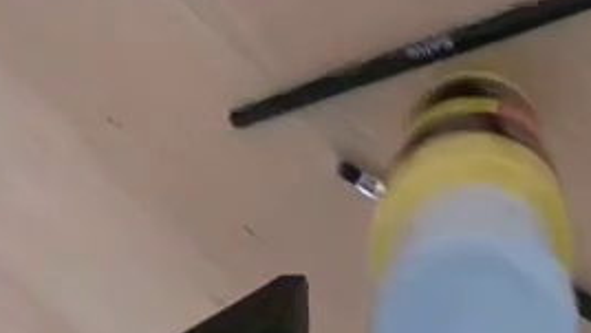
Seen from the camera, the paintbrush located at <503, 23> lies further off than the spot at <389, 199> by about 5.2 cm.
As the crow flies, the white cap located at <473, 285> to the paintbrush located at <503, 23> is 9.8 cm.
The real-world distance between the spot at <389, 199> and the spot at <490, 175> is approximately 1.7 cm.
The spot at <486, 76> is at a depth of 17.3 cm.
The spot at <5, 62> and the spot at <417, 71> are 10.7 cm apart.
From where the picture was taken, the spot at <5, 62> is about 20.3 cm away.
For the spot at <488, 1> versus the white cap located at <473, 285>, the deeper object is the spot at <488, 1>.
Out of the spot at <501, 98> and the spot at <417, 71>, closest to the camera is the spot at <501, 98>.
